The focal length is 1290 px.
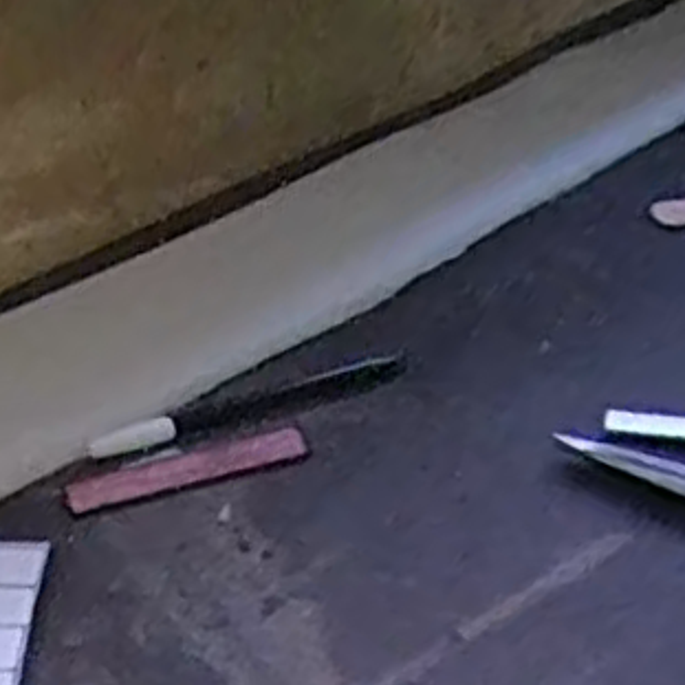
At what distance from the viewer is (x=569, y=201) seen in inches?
26.32

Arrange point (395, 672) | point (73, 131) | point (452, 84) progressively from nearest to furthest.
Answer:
point (395, 672)
point (73, 131)
point (452, 84)

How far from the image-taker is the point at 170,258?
2.061ft

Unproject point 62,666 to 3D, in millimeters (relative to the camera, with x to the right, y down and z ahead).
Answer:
(-106, 123, 472)

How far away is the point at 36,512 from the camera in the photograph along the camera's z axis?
520 mm

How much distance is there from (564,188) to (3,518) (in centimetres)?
33.2

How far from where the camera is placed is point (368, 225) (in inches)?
25.63

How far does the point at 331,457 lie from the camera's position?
21.78 inches

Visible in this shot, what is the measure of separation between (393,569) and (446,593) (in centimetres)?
2.5

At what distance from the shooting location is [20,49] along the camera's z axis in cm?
57.5

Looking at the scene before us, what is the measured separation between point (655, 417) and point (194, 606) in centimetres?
21.1

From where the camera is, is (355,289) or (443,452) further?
(355,289)

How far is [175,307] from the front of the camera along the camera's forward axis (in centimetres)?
61.9

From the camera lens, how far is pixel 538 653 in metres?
0.48

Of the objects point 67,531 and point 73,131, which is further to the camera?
point 73,131

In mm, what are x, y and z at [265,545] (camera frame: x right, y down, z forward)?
(-31, 82, 516)

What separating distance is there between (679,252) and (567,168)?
0.07 metres

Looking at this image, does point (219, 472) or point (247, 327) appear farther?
point (247, 327)

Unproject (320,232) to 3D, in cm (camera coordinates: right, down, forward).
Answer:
(-1.2, -5.4, 64.5)

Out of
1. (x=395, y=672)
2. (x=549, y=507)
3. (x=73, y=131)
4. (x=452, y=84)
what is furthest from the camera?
(x=452, y=84)

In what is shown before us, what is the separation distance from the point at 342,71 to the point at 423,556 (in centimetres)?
30.6

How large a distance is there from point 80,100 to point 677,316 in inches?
11.69

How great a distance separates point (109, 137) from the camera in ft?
2.05
